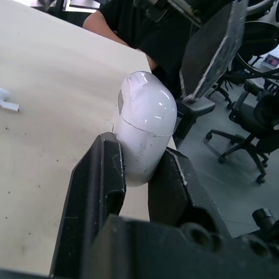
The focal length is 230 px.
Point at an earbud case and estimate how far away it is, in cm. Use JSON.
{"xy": [143, 145], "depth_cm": 7.5}
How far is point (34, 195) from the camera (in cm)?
15.1
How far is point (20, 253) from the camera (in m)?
0.120
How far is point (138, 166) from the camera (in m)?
0.078
